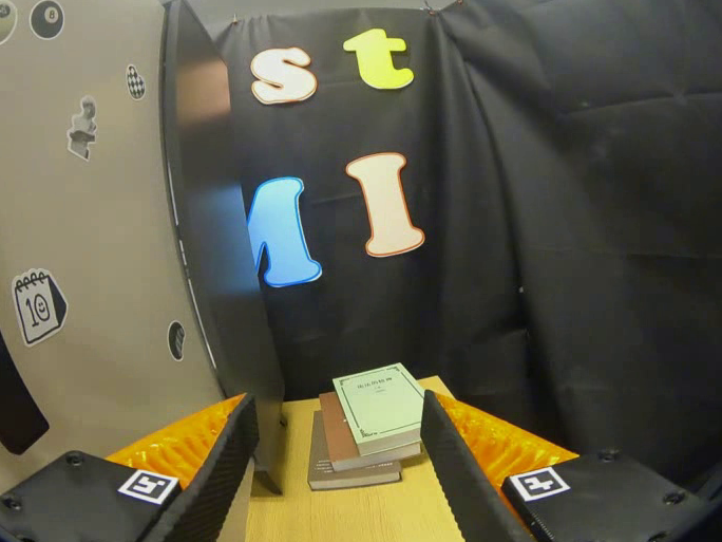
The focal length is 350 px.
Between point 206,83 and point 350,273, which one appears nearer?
point 206,83

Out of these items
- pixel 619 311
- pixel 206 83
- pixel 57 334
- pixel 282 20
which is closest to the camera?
pixel 57 334

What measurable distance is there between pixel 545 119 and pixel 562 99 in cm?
7.2

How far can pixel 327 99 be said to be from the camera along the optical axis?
2.518 ft

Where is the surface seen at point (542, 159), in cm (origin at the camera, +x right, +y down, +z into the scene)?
(41.0, -27.6, 63.0)

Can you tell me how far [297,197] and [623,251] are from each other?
740mm

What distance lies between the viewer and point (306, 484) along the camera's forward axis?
455 mm

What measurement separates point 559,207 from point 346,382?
0.613 m

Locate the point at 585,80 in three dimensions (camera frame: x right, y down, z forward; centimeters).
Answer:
(48.4, -43.9, 47.0)

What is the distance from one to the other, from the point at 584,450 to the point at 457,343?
49.1 centimetres

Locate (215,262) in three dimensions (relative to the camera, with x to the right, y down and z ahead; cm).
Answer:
(-18.8, -1.1, 40.5)

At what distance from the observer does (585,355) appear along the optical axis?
0.601 meters

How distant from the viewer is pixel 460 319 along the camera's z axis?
80.7 cm

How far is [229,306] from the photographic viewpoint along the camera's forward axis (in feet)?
1.404

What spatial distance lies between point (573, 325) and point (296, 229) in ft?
2.264

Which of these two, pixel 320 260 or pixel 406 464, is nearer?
pixel 406 464

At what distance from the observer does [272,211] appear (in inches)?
29.98

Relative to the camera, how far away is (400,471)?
0.442 m

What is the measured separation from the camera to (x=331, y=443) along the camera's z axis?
499mm

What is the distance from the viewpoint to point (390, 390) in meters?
0.579

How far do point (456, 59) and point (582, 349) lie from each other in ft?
2.971

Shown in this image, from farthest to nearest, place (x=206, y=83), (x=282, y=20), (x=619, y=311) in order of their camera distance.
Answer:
1. (x=282, y=20)
2. (x=619, y=311)
3. (x=206, y=83)
